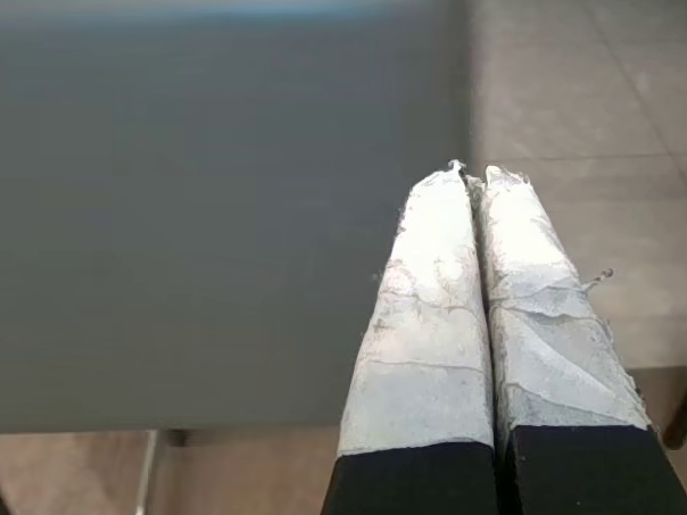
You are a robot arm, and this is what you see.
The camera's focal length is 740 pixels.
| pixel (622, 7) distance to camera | 2.19 m |
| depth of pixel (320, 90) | 0.29 m |
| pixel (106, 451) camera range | 1.10 m |
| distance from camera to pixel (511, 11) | 2.23 m |
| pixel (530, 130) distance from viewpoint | 1.71 m |
